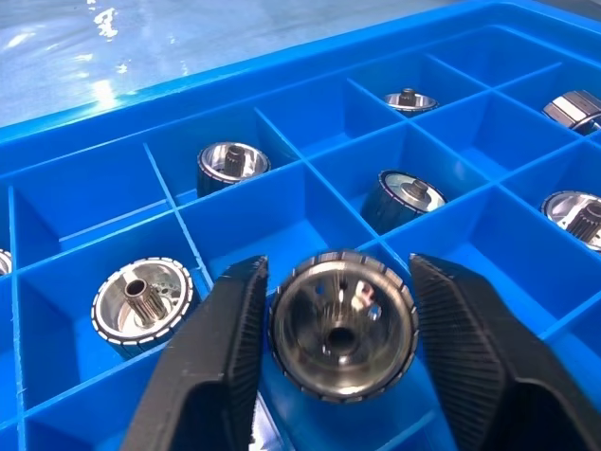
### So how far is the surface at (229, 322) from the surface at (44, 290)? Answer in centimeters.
9.7 centimeters

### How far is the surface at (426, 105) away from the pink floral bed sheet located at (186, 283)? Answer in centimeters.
I can't see the pink floral bed sheet here.

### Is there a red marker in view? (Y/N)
N

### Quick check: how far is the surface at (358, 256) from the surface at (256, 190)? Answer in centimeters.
6.8 centimeters

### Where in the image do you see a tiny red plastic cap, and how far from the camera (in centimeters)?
I don't see a tiny red plastic cap.

